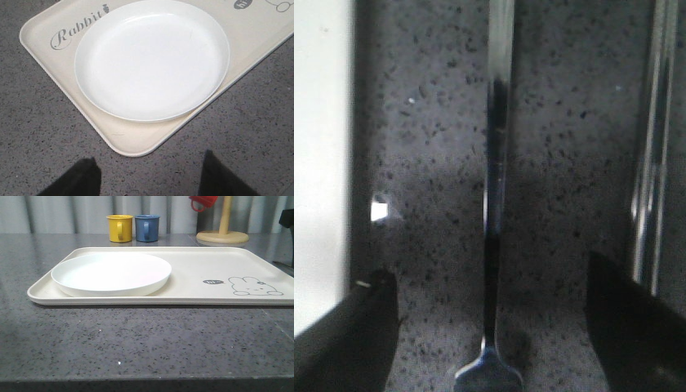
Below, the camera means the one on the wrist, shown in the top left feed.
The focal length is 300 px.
How wide is the plate at pixel <151, 58>, so I know how far to open the claw?
1) 10.9 centimeters 2) 18.2 centimeters
2)
